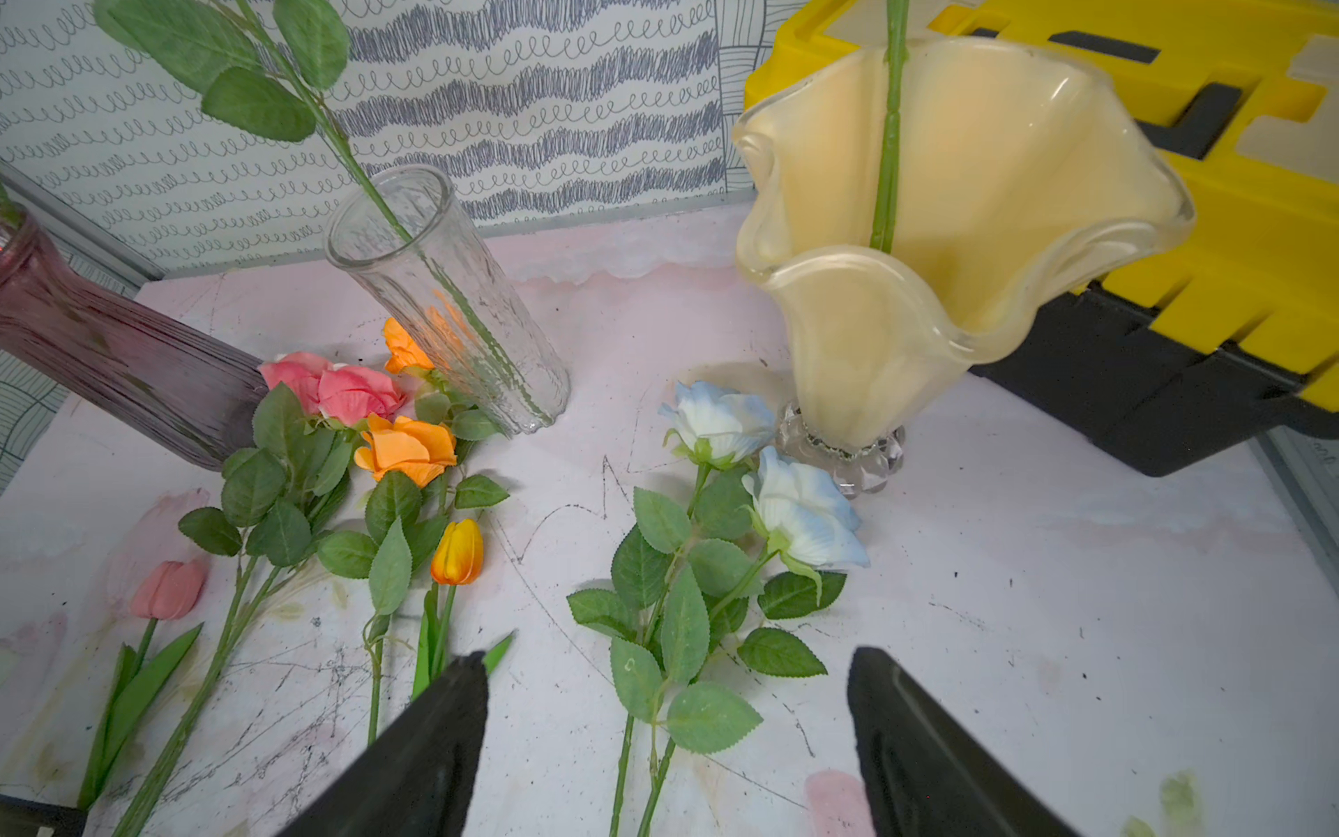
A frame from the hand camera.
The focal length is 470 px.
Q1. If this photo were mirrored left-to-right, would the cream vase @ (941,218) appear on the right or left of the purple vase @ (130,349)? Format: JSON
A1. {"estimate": "left"}

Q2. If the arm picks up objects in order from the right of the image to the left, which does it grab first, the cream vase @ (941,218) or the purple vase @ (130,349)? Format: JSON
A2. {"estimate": "the cream vase"}

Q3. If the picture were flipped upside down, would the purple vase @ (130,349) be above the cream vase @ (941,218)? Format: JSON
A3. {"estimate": "yes"}

